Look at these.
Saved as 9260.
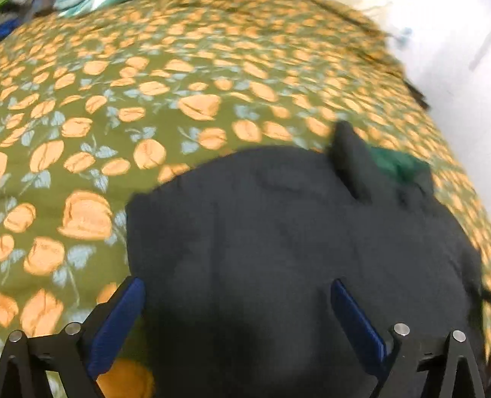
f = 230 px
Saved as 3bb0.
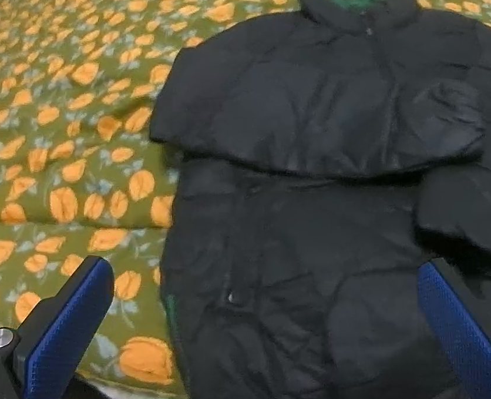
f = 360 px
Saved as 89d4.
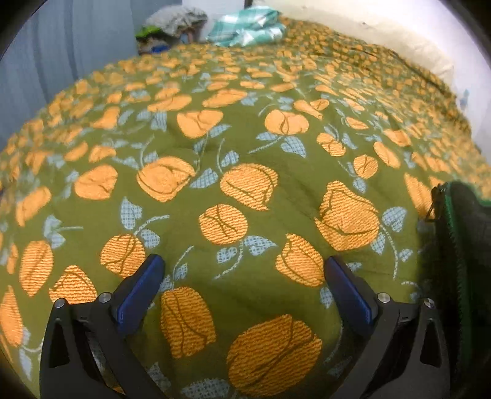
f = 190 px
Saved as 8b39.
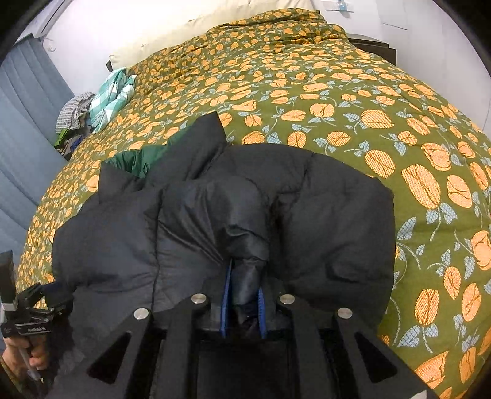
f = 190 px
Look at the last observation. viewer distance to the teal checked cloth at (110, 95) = 88.5 cm
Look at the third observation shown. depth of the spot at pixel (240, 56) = 45.7 cm
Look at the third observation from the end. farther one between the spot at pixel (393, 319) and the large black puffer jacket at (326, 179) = the large black puffer jacket at (326, 179)
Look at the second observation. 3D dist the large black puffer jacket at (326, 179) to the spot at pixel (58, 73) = 52.9 cm
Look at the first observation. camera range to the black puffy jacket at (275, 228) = 17.2 cm
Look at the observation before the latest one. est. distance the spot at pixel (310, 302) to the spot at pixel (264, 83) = 28.9 cm
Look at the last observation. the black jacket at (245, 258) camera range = 10.2 cm
